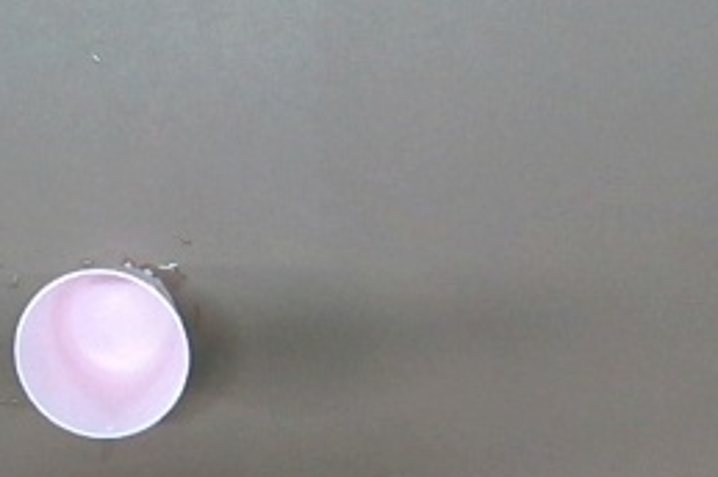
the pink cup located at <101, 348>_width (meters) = 0.079
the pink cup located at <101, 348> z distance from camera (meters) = 0.529
